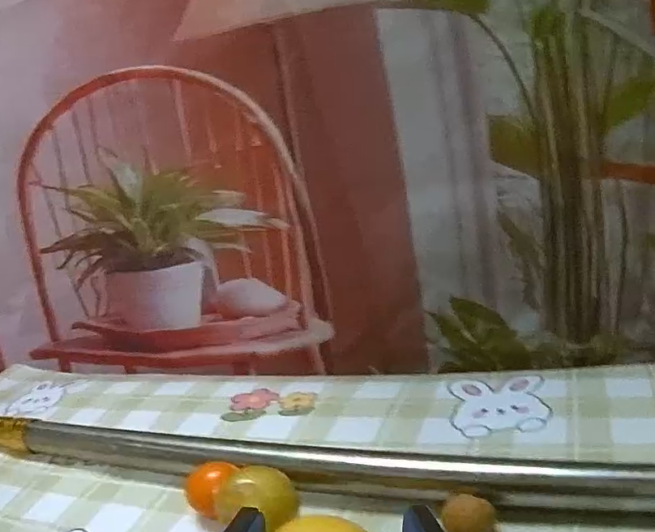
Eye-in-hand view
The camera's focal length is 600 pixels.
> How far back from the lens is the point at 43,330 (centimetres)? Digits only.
83.5
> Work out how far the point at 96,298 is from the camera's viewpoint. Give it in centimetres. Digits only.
79.4
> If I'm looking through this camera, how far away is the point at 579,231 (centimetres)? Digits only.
61.4
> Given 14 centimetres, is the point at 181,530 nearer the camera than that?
no
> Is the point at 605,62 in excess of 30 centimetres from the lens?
yes
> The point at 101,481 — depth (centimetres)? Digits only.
41.3
